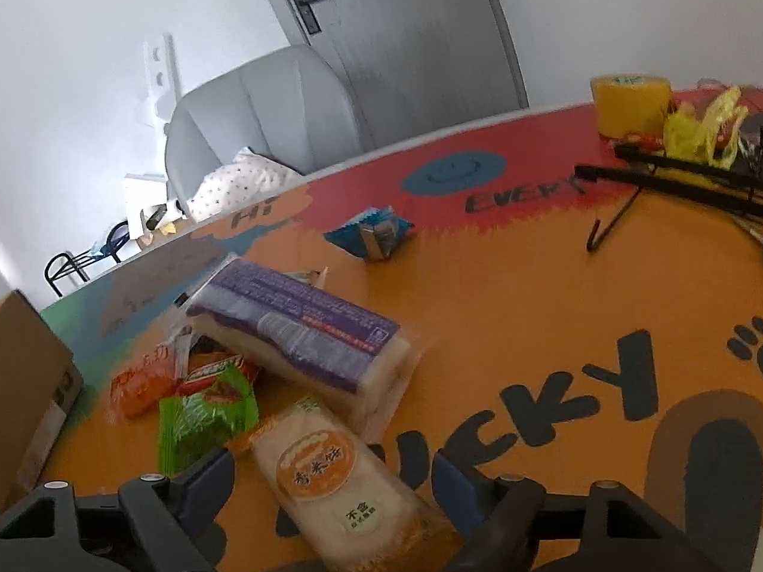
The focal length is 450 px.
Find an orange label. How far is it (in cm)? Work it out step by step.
Location: (314, 466)
Endpoints: (281, 489), (351, 442)
Size in pixels = √((351 - 281)² + (489 - 442)²) = 84 px
Actual size ≈ 3.1 cm
Distance from the camera = focal length · actual size / size in pixels = 450 · 3.1 / 84 = 16.6 cm
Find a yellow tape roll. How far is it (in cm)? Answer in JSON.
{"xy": [630, 102], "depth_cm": 27.1}
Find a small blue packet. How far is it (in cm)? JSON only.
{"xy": [374, 234], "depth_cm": 27.0}
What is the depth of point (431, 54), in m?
1.54
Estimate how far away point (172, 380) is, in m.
0.25
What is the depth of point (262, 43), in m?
1.54
